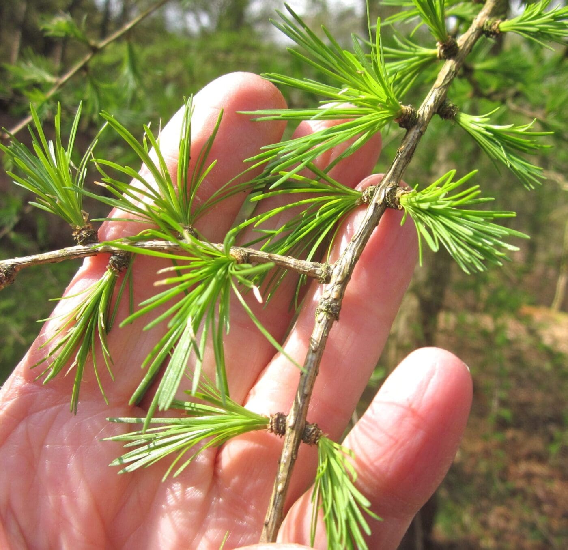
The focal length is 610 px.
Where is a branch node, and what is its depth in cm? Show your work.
Pixel: (281, 427)
Endpoints: (269, 422), (320, 437)
Size in pixels = sqrt((320 - 269)^2 + (437 - 422)^2) = 53 px
Actual size ≈ 1.1 cm
Distance = focal length * actual size / size in pixels = 610 * 1.1 / 53 = 12.7 cm
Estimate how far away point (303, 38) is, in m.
0.113
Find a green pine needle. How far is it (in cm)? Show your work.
Pixel: (192, 312)
Endpoints: (146, 426), (208, 242)
Size in pixels = sqrt((208 - 146)^2 + (426 - 242)^2) = 194 px
Actual size ≈ 3.4 cm
Distance = focal length * actual size / size in pixels = 610 * 3.4 / 194 = 10.7 cm
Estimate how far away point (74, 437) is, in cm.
14.6
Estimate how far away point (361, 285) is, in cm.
14.5
